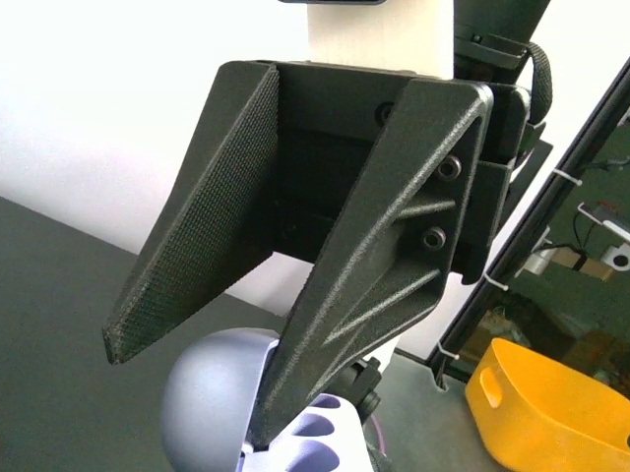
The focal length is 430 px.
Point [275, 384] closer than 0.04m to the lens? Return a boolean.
False
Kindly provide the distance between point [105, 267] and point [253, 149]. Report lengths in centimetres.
Approx. 61.2cm
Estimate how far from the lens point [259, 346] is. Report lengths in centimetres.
Approx. 9.0cm
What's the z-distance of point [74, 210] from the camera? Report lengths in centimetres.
Approx. 73.3cm
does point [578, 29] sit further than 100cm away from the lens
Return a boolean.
False
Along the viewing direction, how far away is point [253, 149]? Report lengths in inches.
Approx. 5.3in
